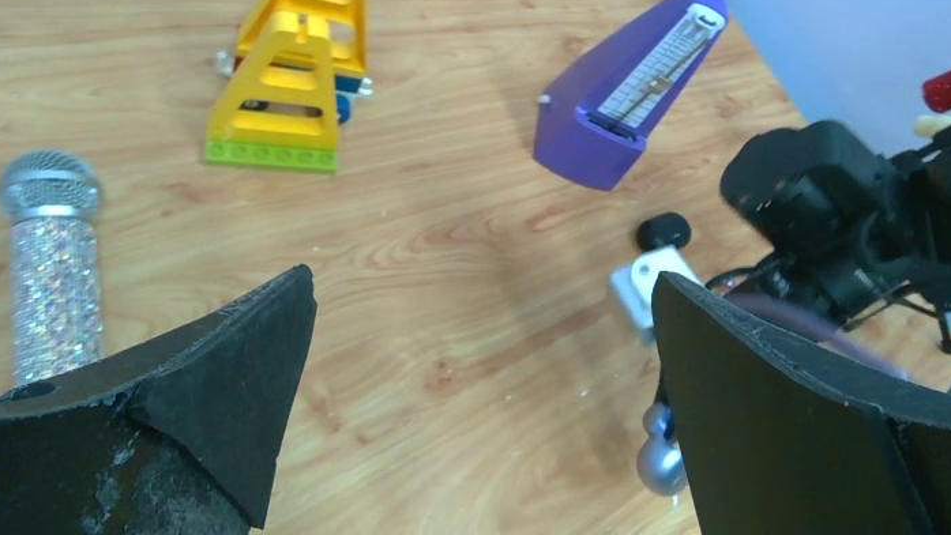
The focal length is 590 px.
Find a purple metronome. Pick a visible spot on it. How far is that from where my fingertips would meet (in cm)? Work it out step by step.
Where the fingertips would meet: at (483, 283), depth: about 14.9 cm
Purple metronome: at (608, 98), depth: about 52.5 cm
Ahead = object depth - fingertip depth = 52.5 - 14.9 = 37.6 cm
Right of the fingertips: about 10.8 cm
Down from the fingertips: about -12.0 cm
Distance = sqrt(ahead^2 + right^2 + down^2) = sqrt(37.6^2 + 10.8^2 + (-12.0)^2) = 40.9 cm
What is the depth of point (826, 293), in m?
0.336
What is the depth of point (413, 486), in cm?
39.1
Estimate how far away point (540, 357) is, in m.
0.479
